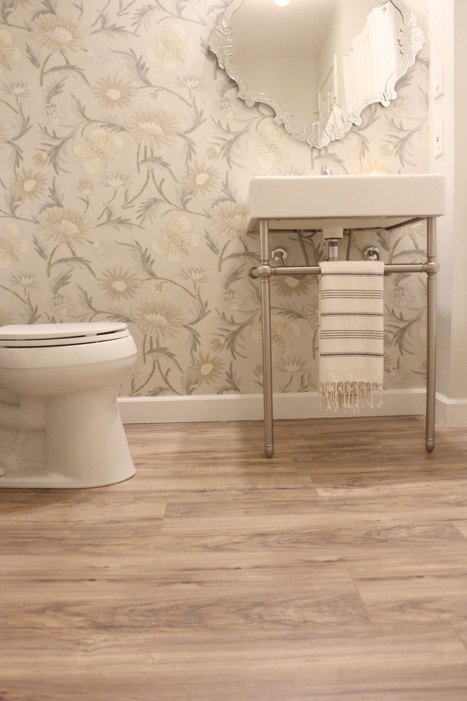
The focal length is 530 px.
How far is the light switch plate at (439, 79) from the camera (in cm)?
181.1
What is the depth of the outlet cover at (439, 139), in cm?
183.2
